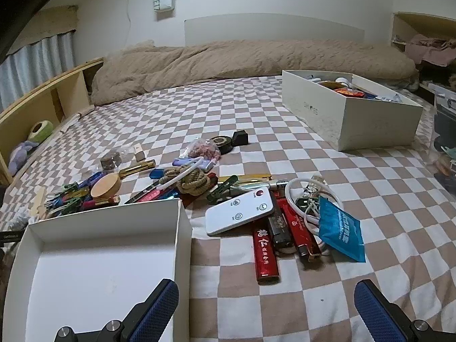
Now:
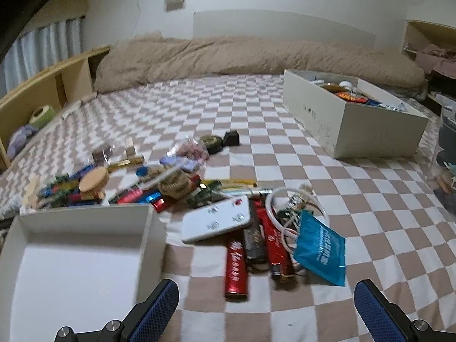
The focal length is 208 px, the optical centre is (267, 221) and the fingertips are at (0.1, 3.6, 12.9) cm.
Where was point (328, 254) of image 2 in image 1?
[348, 233]
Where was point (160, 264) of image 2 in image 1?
[189, 257]
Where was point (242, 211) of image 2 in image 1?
[264, 201]
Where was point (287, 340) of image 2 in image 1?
[321, 315]
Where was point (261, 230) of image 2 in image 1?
[283, 217]
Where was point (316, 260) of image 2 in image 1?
[339, 239]
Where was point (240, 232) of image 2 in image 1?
[265, 220]
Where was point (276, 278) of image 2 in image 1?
[304, 259]
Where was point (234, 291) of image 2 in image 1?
[266, 274]
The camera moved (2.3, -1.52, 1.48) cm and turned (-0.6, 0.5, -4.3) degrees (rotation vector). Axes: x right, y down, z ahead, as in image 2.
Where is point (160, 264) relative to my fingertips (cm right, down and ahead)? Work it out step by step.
Match in image 1: (189, 257)
Lens distortion: too large to triangulate
Depth ~ 18.8 cm
Right of the camera ~ -10.8 cm
Down from the camera ~ 4.3 cm
Offset = (right, down, depth) - fingertips = (-10.8, 4.3, 18.8) - (0.1, 3.6, 12.9) = (-10.9, 0.7, 5.9) cm
If I closed now, would that point be between the fingertips? no
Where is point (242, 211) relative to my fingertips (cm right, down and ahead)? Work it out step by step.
Match in image 1: (264, 201)
Lens distortion: small
With the camera's turn undone = (264, 201) rotated by (0.6, -0.5, 4.3) degrees = (264, 199)
Shift in x = 264 - 242 = 22 px
Pixels from centre = 264 - 267 = -3 px
Depth = (focal length * move right - pixels from centre * move ahead) / shift = (208 * 2.3 - (-3) * 1.48) / 22 = (478.4 - (-4.44)) / 22 = 482.84 / 22 = 21.9 cm
Right of the camera = (x - centre x) * depth / focal length = (242 - 267) * 21.9 / 208 = -2.6 cm
Down from the camera = (y - centre y) * depth / focal length = (211 - 221) * 21.9 / 208 = -1.1 cm
Offset = (right, down, depth) - fingertips = (-2.6, -1.1, 21.9) - (0.1, 3.6, 12.9) = (-2.7, -4.7, 9.0) cm
If I closed now, would that point be between the fingertips? no
